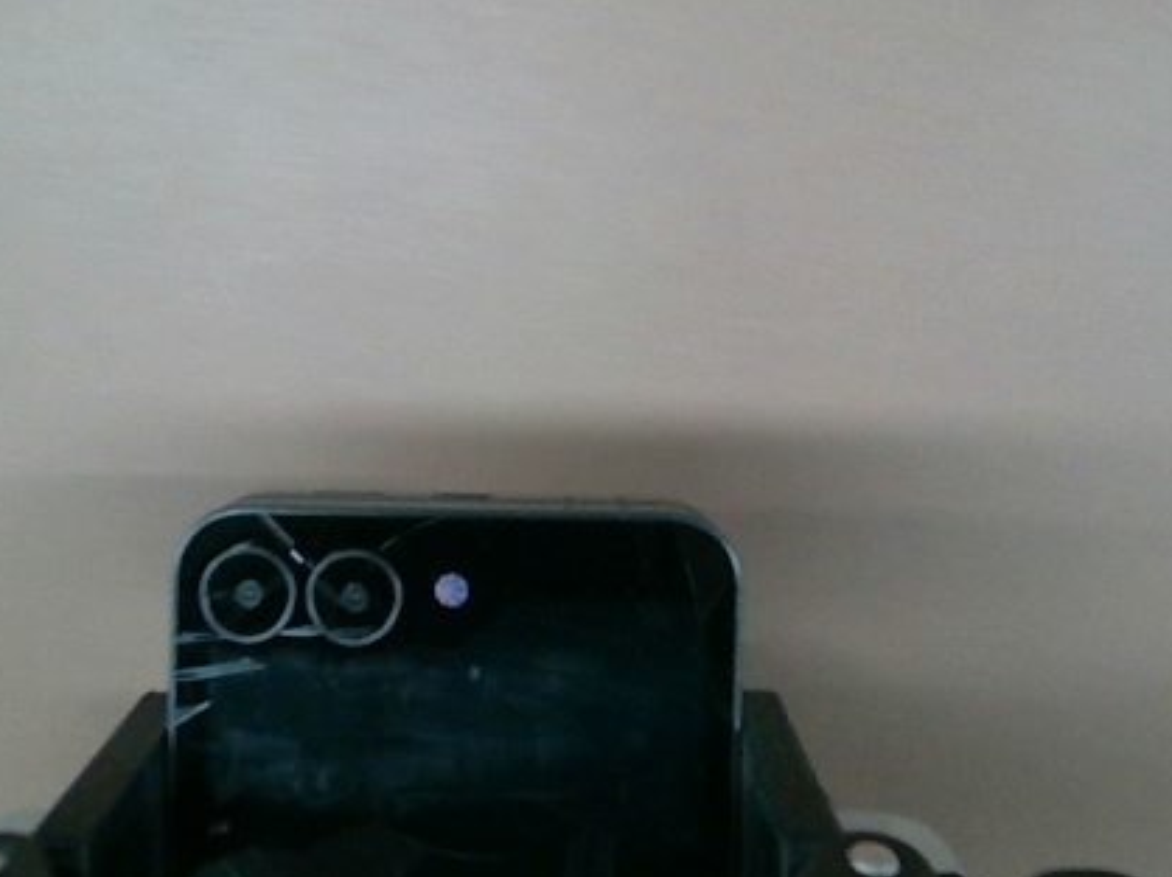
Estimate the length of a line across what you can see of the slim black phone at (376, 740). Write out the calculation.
Actual size ≈ 6.9 cm
Edges: (171, 738), (735, 744)
Size in the image = sqrt((735 - 171)^2 + (744 - 738)^2) = 564 px
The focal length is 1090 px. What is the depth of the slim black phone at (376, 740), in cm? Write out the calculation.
Depth = focal length * actual size / size in the image = 1090 * 6.9 / 564 = 13.3 cm
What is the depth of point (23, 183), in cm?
19.5
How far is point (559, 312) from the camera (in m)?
0.199
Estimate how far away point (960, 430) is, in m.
0.202
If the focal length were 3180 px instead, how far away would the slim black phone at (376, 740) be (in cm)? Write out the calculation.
Depth = focal length * actual size / size in the image = 3180 * 6.9 / 564 = 38.9 cm
